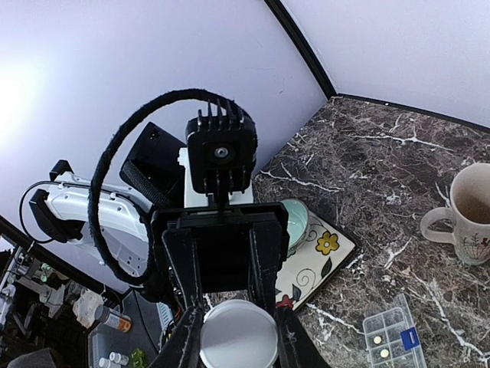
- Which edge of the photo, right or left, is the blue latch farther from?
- left
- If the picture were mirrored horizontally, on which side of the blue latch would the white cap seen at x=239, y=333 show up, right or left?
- right
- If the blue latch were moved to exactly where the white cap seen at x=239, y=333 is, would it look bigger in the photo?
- yes
